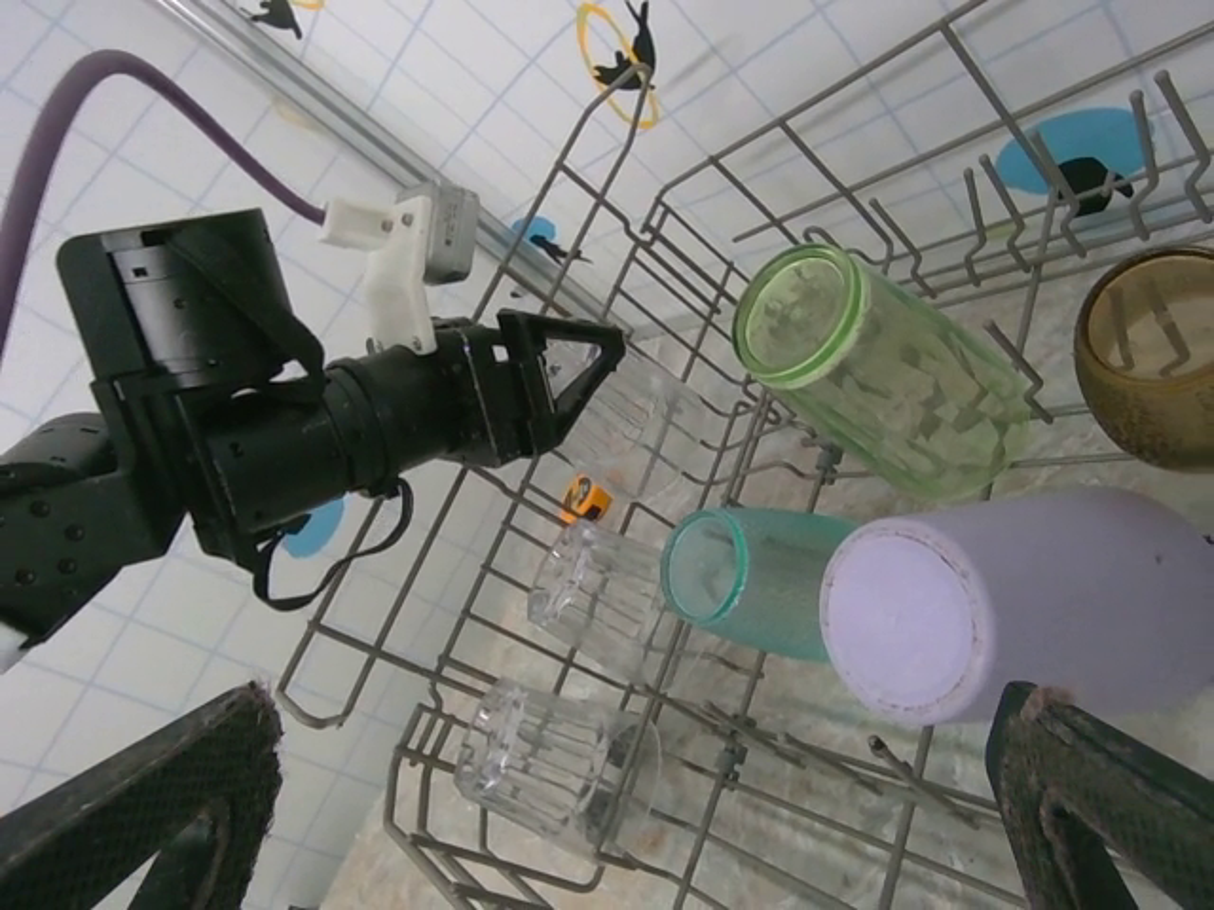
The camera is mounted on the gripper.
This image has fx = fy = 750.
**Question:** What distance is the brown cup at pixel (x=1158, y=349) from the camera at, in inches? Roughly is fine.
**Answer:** 9 inches

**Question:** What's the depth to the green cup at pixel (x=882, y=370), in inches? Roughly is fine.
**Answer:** 12 inches

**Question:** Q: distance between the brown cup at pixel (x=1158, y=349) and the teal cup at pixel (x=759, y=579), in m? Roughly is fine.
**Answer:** 0.17 meters

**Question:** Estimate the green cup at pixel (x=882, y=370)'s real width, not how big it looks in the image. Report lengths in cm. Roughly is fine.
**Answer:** 7 centimeters

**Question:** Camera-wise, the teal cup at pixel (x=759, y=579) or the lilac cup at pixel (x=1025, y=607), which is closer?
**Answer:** The lilac cup

